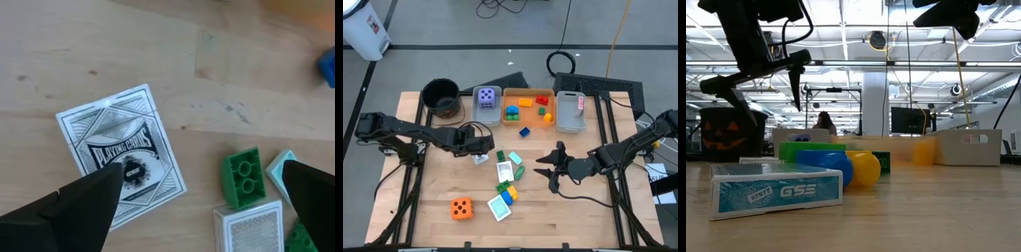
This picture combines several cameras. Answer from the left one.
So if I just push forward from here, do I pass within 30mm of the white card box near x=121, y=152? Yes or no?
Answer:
no
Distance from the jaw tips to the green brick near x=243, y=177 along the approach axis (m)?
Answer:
0.076m
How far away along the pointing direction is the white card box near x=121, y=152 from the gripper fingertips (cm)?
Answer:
4.9cm
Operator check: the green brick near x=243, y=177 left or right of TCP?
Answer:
right
